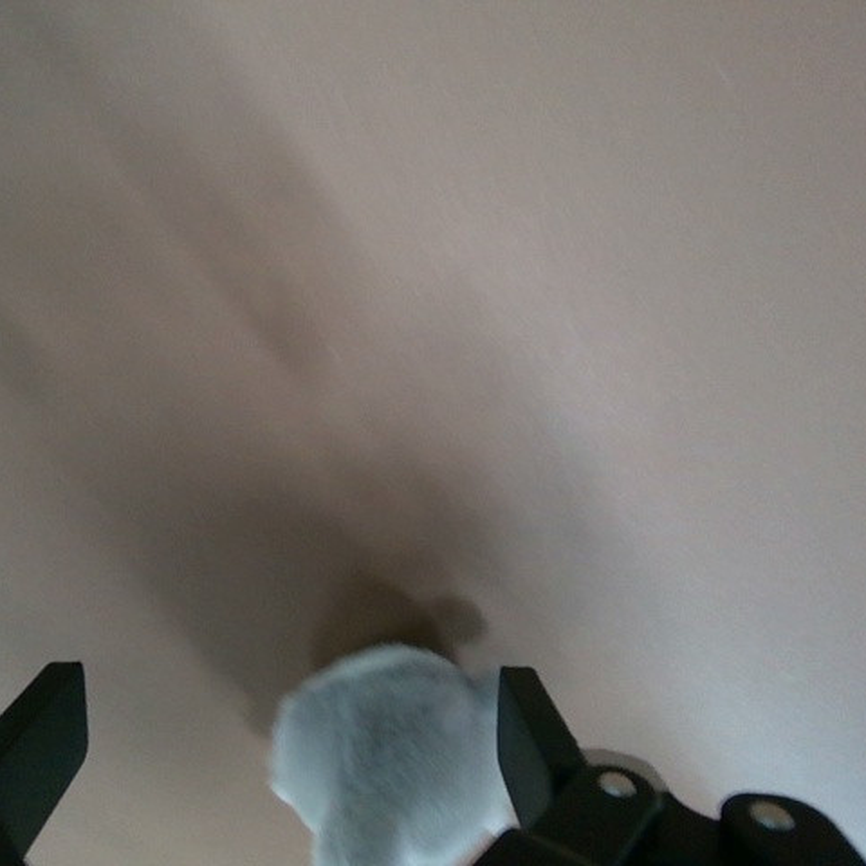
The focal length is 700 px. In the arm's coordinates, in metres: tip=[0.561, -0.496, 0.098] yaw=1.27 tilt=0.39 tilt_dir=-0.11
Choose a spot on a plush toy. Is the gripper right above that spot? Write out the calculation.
Plush toy: pixel (385, 738)
Where the gripper would land: (283, 488)
Offset right in the picture ≈ 0.030 m
Offset up in the picture ≈ -0.071 m
Picture right, in the arm's axes = (cos(yaw), sin(yaw)) = (cos(1.27), sin(1.27)) = (0.296, 0.955)
Picture up, in the arm's axes = (-sin(yaw), cos(yaw)) = (-0.955, 0.296)
Move = offset right × picture right + offset up × picture up = 0.030 × (0.296, 0.955) + (-0.071) × (-0.955, 0.296) = (0.077, 0.008) m
New position = tip + move = (0.561, -0.496) + (0.077, 0.008) = (0.638, -0.488) m
Distance to move = √(0.077² + 0.008²) = 0.077 m
Lined up (within 0.02 m)? 0.077 ≥ 0.02, so no
